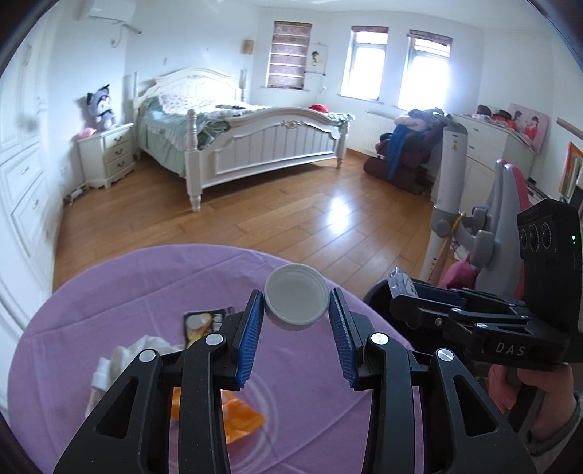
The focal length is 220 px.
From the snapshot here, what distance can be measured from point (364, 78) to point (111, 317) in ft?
13.039

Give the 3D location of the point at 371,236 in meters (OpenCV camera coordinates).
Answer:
(0.525, -0.047, 1.451)

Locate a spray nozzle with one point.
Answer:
[101, 377]

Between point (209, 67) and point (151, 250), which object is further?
point (209, 67)

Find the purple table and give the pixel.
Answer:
[91,310]

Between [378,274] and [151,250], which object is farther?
[378,274]

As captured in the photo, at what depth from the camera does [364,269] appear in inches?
46.26

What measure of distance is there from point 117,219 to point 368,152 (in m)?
3.290

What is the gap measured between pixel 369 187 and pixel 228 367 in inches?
93.34

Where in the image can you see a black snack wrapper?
(204, 323)

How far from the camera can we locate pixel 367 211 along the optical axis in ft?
5.722

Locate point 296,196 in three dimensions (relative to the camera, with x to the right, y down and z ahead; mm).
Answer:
(24, -383, 1812)

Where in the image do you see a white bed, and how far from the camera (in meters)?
(237, 139), 1.459 meters

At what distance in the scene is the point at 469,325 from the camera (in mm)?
94

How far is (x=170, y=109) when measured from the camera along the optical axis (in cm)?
218.7

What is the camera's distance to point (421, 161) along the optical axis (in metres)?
2.237

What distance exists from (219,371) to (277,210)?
5.094 ft

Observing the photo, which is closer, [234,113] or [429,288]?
[429,288]

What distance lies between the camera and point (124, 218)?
1319 millimetres

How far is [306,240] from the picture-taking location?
133.9 centimetres

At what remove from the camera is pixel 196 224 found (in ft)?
4.443

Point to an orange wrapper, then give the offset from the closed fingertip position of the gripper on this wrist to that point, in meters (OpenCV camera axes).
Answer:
(233, 419), offset (-0.050, 0.113, 0.011)

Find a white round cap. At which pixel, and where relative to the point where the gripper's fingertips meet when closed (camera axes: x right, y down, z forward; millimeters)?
[296, 296], offset (2, -7, -14)
